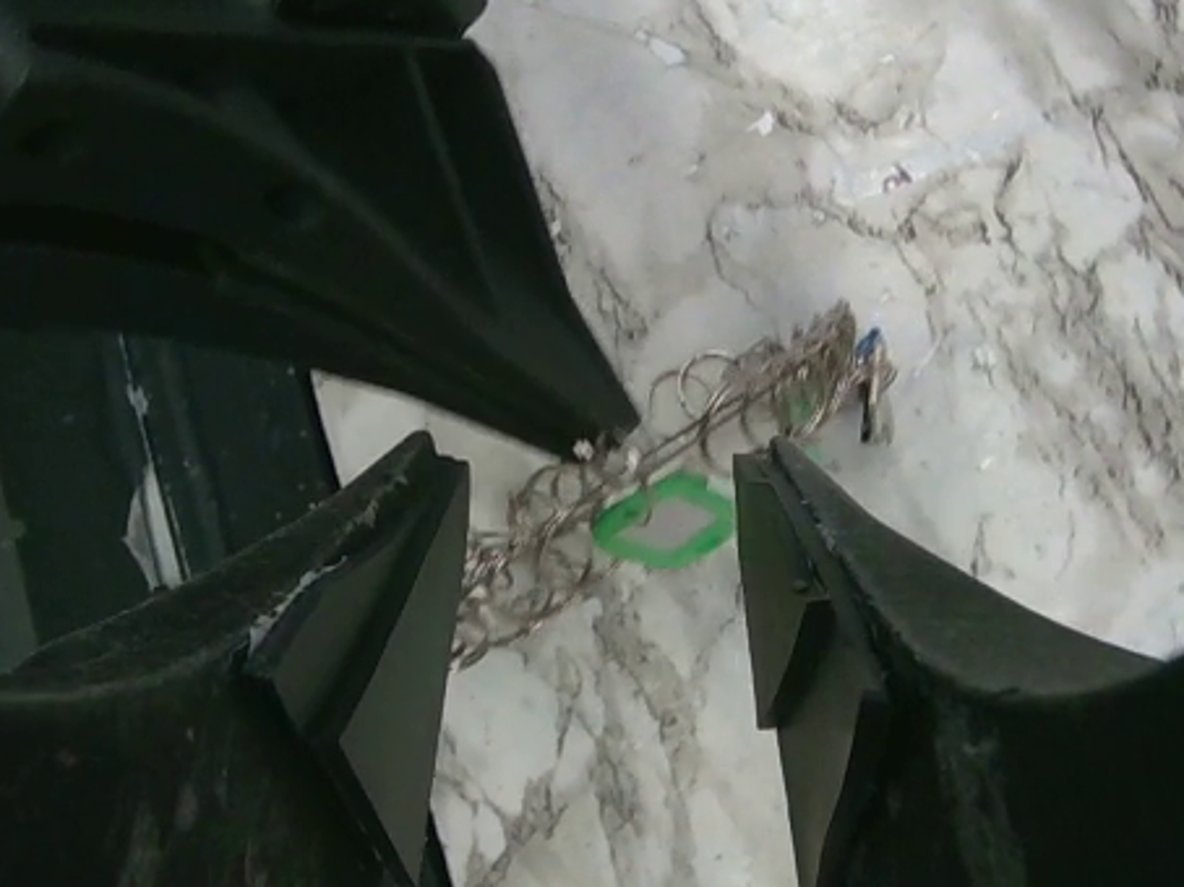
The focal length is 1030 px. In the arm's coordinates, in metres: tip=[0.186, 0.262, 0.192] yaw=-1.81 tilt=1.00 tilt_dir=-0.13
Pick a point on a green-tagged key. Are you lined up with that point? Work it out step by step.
Green-tagged key: pixel (676, 520)
Spot straight below the gripper: (729, 451)
Offset right in the picture ≈ 0.003 m
Offset up in the picture ≈ -0.013 m
Picture right, in the arm's axes = (cos(yaw), sin(yaw)) = (cos(-1.81), sin(-1.81)) = (-0.237, -0.972)
Picture up, in the arm's axes = (-sin(yaw), cos(yaw)) = (0.972, -0.237)
Move = offset right × picture right + offset up × picture up = 0.003 × (-0.237, -0.972) + (-0.013) × (0.972, -0.237) = (-0.013, 0.000) m
New position = tip + move = (0.186, 0.262) + (-0.013, 0.000) = (0.173, 0.262) m
Distance to move = √((-0.013)² + 0.000²) = 0.013 m
Lined up (within 0.02 m)? 0.013 < 0.02, so yes
